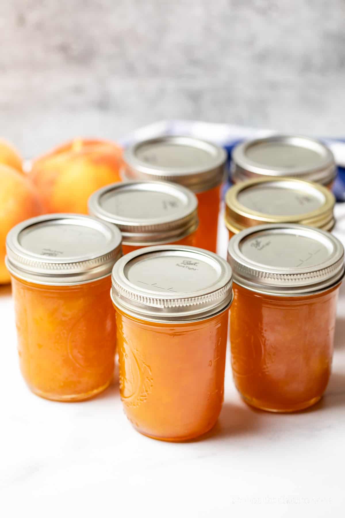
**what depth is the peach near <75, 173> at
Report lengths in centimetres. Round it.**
87 cm

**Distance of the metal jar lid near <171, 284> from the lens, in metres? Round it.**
0.62 m

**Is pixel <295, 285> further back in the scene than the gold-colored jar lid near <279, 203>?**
no

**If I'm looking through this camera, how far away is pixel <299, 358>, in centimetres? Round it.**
64 cm

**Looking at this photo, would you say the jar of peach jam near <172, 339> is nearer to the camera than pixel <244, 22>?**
yes

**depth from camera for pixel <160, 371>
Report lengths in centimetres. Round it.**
61 cm

